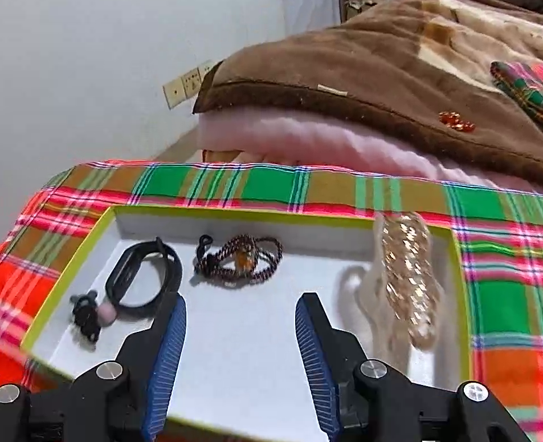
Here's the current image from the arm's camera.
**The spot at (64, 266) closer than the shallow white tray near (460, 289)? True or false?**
False.

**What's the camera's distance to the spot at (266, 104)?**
449mm.

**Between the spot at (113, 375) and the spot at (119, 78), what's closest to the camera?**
The spot at (113, 375).

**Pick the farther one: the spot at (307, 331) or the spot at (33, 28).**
The spot at (33, 28).

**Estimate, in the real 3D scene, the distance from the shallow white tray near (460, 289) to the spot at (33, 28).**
1008mm.

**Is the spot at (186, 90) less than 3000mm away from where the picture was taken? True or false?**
True.

